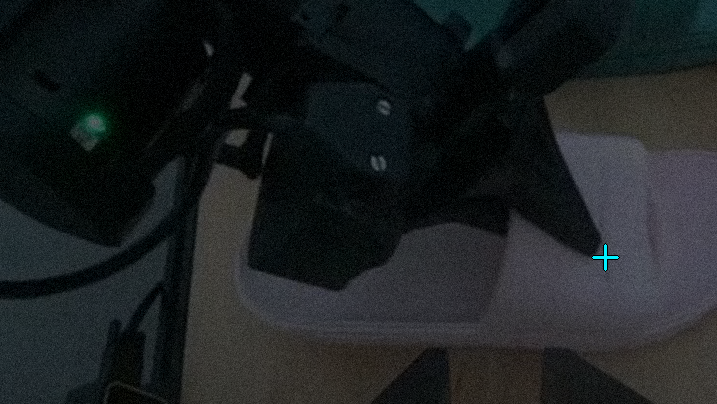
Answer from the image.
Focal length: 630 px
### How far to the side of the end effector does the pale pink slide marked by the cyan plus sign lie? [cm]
right: 5.7 centimeters

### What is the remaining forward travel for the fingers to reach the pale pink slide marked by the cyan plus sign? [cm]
about 15.5 centimeters

